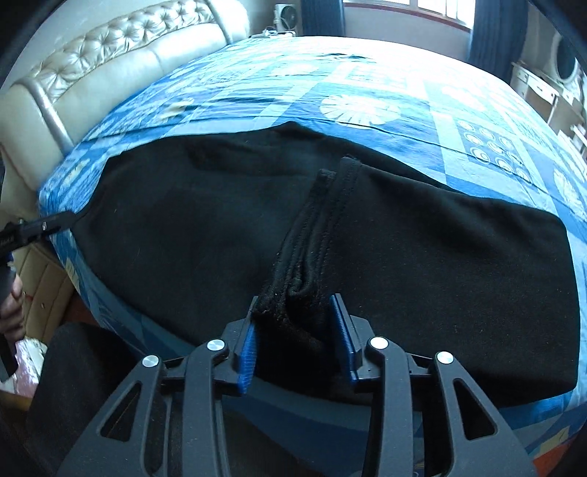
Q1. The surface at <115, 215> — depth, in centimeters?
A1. 18 centimeters

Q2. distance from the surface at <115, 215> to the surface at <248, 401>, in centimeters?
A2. 22 centimeters

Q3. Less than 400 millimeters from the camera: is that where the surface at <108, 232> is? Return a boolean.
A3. true

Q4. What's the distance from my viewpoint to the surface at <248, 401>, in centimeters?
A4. 11 centimeters

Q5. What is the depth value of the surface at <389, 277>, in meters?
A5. 0.13 meters

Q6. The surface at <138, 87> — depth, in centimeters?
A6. 66 centimeters

